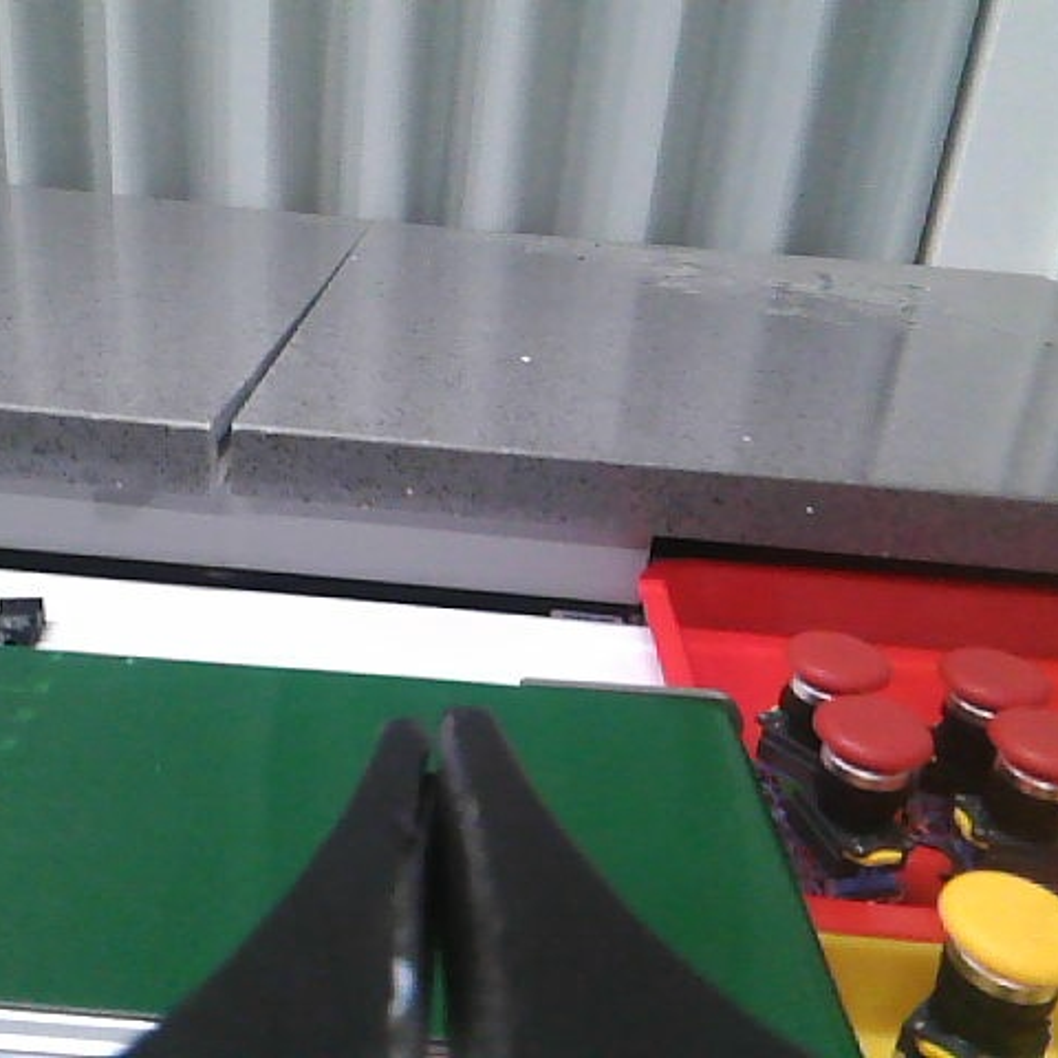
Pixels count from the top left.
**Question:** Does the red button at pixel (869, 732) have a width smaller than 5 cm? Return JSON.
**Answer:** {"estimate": true}

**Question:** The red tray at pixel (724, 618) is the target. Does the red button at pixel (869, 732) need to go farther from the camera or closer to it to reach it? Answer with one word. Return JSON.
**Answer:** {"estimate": "farther"}

